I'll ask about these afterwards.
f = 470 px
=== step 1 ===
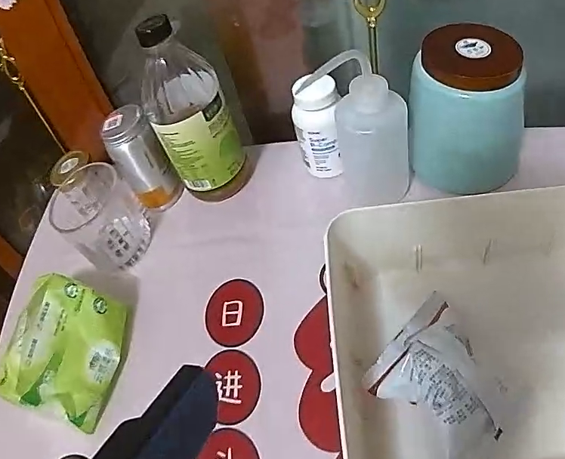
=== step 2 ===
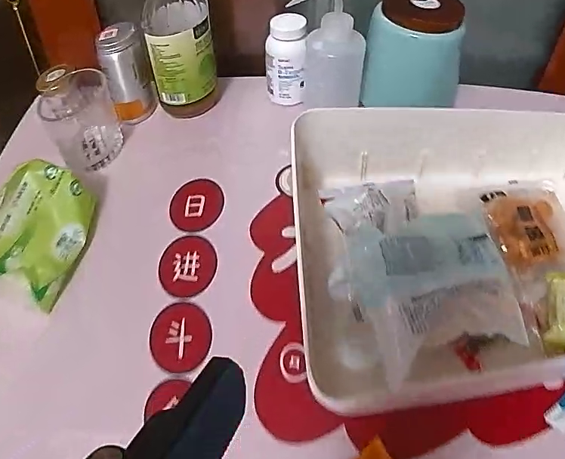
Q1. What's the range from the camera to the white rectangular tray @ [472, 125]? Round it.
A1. roughly 39 centimeters

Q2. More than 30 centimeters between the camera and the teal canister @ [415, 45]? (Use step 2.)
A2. yes

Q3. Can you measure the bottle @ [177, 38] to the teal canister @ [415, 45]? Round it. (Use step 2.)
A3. roughly 23 centimeters

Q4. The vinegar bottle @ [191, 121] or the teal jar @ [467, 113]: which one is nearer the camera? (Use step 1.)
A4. the teal jar

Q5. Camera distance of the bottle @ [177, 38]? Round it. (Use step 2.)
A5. roughly 43 centimeters

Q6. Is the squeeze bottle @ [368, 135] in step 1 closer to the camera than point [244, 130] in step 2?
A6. yes

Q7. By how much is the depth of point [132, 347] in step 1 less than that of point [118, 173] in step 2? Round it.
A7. 7 centimeters

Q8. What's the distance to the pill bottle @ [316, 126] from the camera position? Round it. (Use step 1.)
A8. roughly 41 centimeters

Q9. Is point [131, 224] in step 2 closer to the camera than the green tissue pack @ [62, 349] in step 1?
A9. no

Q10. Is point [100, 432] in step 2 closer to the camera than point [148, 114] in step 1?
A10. yes

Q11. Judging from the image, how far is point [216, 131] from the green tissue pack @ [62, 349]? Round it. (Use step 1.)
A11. roughly 24 centimeters

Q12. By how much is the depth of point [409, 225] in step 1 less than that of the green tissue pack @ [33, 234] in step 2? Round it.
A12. 6 centimeters

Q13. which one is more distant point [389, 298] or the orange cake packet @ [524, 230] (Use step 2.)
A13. the orange cake packet @ [524, 230]

